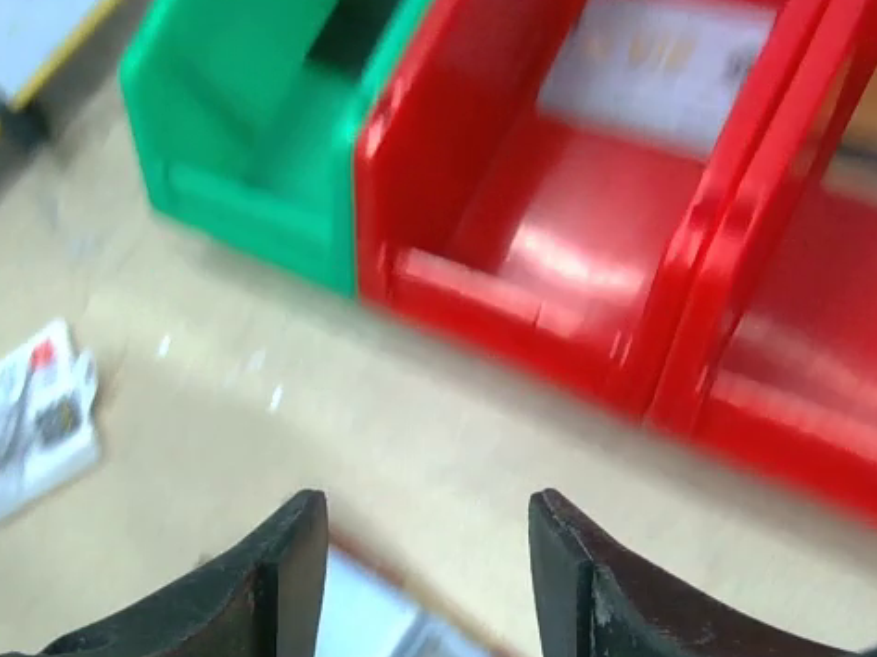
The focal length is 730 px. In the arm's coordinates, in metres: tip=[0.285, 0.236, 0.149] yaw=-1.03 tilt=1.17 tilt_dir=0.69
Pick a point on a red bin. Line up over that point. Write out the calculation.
Red bin: pixel (534, 232)
Where the gripper would land: (556, 555)
Error right in the image ≈ -0.001 m
Error up in the image ≈ 0.130 m
Image right, in the arm's axes = (cos(yaw), sin(yaw)) = (cos(-1.03), sin(-1.03)) = (0.515, -0.857)
Image up, in the arm's axes = (-sin(yaw), cos(yaw)) = (0.857, 0.515)
Move = error right × image right + error up × image up = -0.001 × (0.515, -0.857) + 0.130 × (0.857, 0.515) = (0.111, 0.068) m
Target = tip + move = (0.285, 0.236) + (0.111, 0.068) = (0.396, 0.304) m
Distance to move = √(0.111² + 0.068²) = 0.130 m
Already lined up (within 0.02 m)? 0.130 ≥ 0.02, so no
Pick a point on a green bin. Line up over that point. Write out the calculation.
Green bin: pixel (254, 73)
Where the gripper would land: (556, 555)
Error right in the image ≈ -0.123 m
Error up in the image ≈ 0.222 m
Image right, in the arm's axes = (cos(yaw), sin(yaw)) = (cos(-1.03), sin(-1.03)) = (0.515, -0.857)
Image up, in the arm's axes = (-sin(yaw), cos(yaw)) = (0.857, 0.515)
Move = error right × image right + error up × image up = -0.123 × (0.515, -0.857) + 0.222 × (0.857, 0.515) = (0.127, 0.220) m
Target = tip + move = (0.285, 0.236) + (0.127, 0.220) = (0.412, 0.456) m
Distance to move = √(0.127² + 0.220²) = 0.254 m
Already lined up (within 0.02 m)? 0.254 ≥ 0.02, so no
